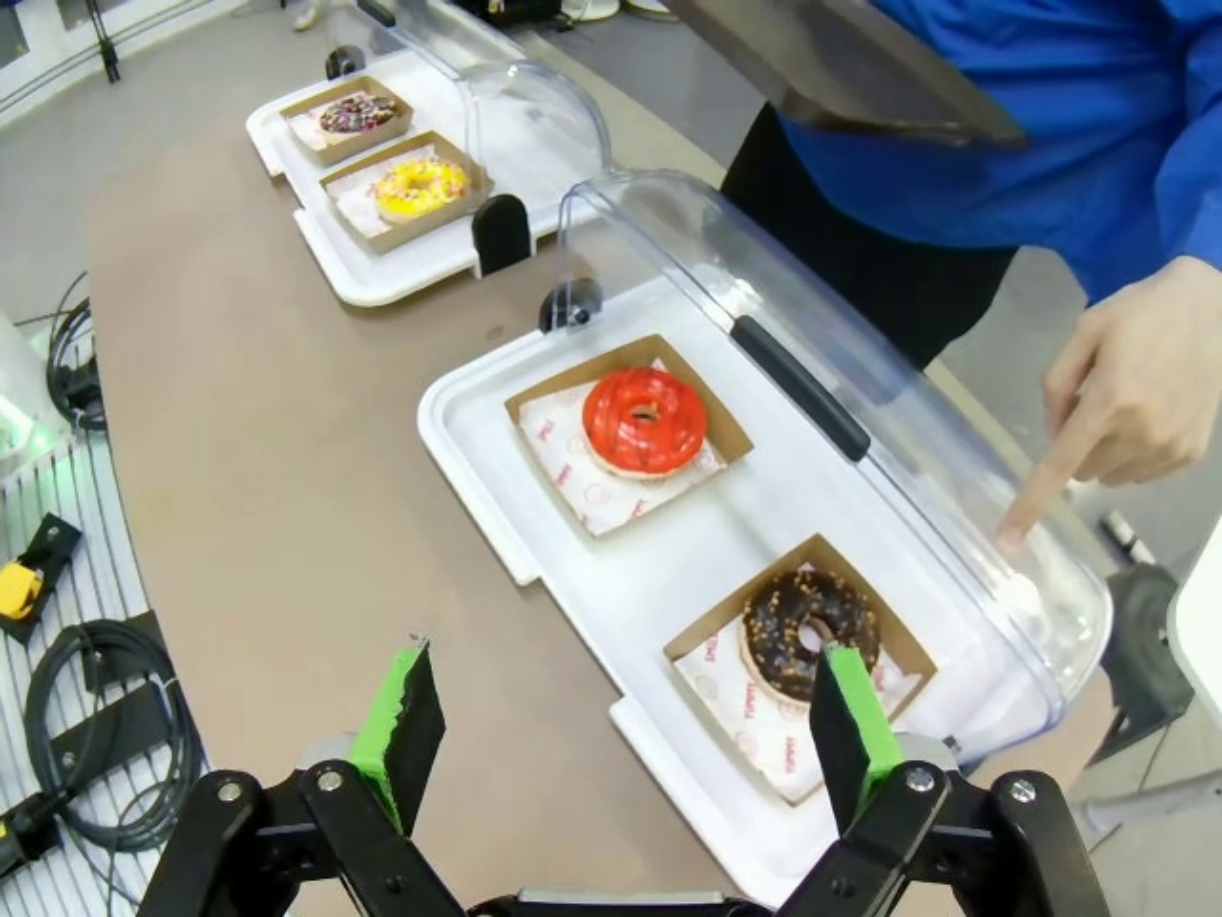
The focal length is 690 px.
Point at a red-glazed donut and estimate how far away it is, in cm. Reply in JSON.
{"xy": [642, 419], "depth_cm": 50.6}
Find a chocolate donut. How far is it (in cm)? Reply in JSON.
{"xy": [799, 600], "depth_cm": 43.8}
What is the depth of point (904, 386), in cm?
35.4
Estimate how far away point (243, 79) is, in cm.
237.7
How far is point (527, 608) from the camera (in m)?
0.464
